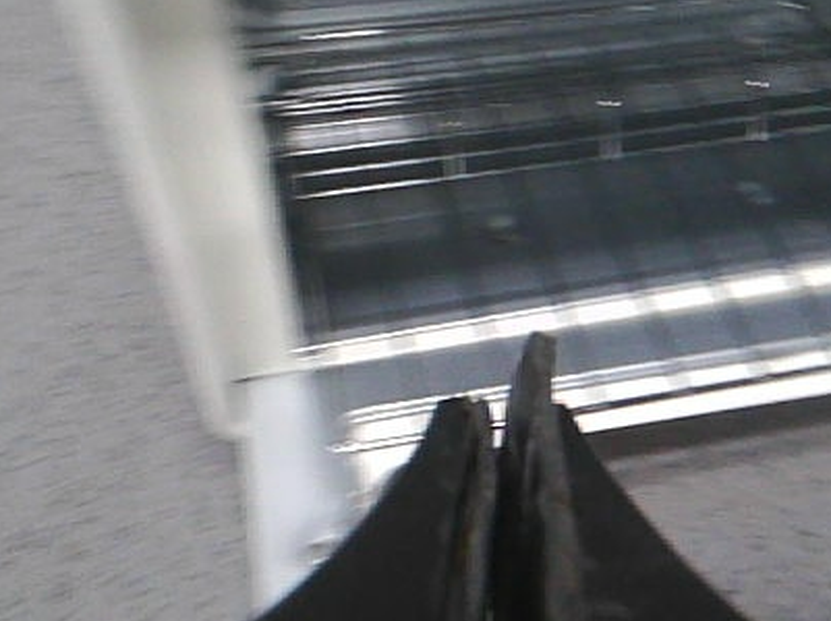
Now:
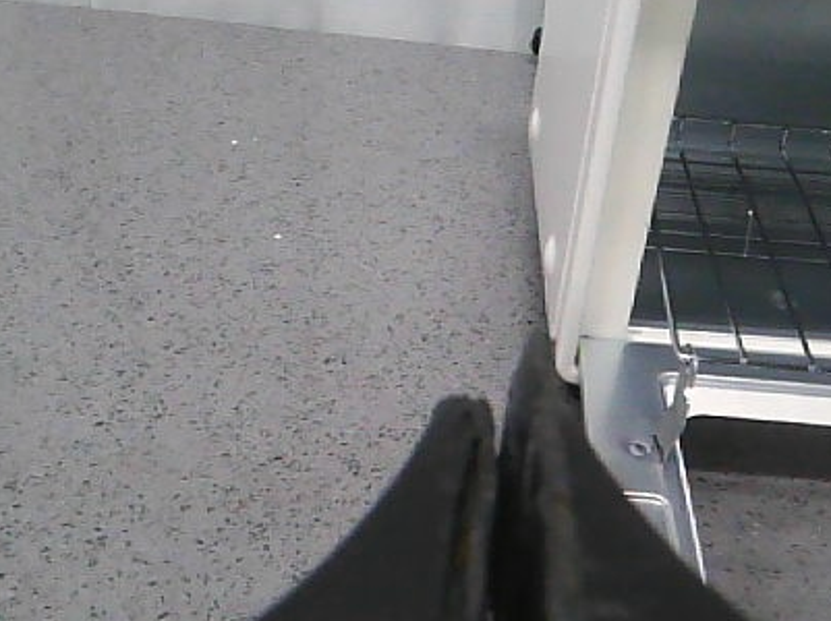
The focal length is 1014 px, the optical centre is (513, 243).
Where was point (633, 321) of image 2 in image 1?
[312, 337]
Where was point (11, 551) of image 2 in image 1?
out of view
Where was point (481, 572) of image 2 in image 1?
on the gripper
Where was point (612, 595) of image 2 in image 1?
on the gripper
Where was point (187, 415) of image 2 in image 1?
out of view
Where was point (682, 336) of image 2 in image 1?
[368, 346]
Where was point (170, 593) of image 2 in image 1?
out of view
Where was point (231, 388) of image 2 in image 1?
out of view
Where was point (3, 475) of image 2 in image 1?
out of view
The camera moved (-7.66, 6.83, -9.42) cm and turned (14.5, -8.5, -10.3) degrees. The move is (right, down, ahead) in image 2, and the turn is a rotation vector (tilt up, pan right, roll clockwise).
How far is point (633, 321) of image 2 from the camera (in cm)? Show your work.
In image 1: (312, 337)
Lens distortion: small
With the camera's turn undone = (312, 337) rotated by (-14.5, 8.5, 10.3) degrees = (421, 576)
Shift in y = 576 - 321 = 255 px
Pixels from centre = 576 - 243 = 333 px
Depth = (focal length * move down - pixels from centre * move ahead) / shift = (1014 * 6.83 - 333 * (-9.42)) / 255 = (6925.62 - (-3136.86)) / 255 = 10062.48 / 255 = 39.5 cm
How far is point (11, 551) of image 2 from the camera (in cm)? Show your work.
In image 1: out of view, so can't triangulate
Estimated depth ≈ 32.6 cm
